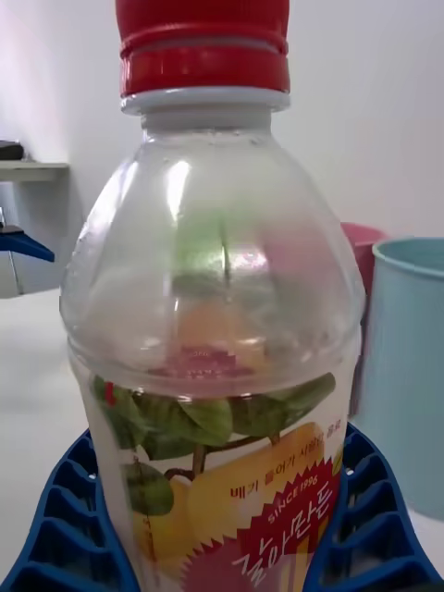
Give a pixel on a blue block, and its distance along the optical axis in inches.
no blue block visible

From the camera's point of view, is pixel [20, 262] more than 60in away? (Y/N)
Y

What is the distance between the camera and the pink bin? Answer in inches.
14.2in

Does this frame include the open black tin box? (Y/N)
N

